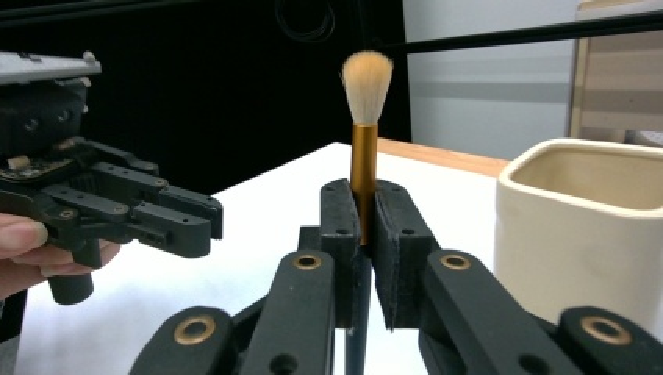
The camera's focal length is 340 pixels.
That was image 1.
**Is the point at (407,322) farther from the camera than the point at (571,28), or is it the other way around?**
the point at (571,28)

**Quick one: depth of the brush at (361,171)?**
roughly 10.2 cm

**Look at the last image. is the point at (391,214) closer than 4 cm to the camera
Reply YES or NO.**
NO

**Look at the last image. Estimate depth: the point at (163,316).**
roughly 30.6 cm

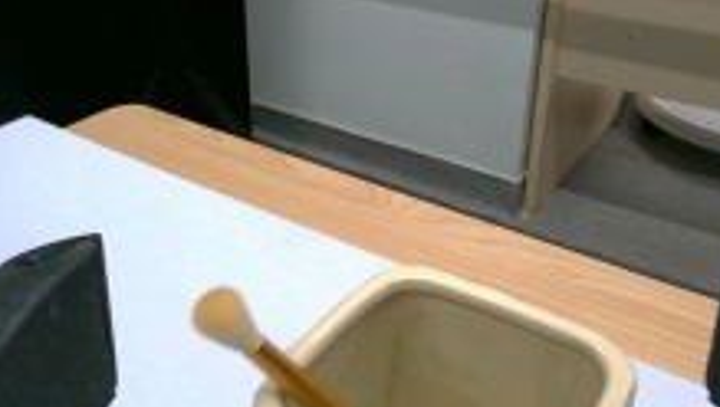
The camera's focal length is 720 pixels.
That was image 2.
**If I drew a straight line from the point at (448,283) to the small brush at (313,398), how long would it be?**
roughly 5.6 cm

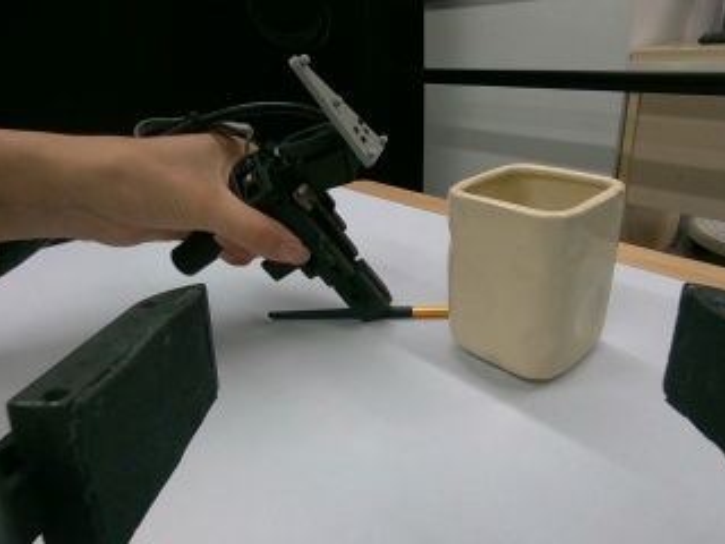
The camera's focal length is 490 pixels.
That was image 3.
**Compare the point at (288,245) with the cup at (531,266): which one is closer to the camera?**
the cup at (531,266)

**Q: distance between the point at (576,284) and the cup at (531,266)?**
roughly 2.9 cm

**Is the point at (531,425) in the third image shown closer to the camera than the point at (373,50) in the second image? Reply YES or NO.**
YES

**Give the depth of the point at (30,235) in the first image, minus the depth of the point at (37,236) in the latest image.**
-13.3 cm

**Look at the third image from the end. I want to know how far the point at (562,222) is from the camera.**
roughly 16.8 cm

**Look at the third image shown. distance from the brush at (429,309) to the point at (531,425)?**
roughly 12.6 cm

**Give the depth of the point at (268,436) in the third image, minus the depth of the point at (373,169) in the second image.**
-147.7 cm

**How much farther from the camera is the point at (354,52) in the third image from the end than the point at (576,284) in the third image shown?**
126.3 cm

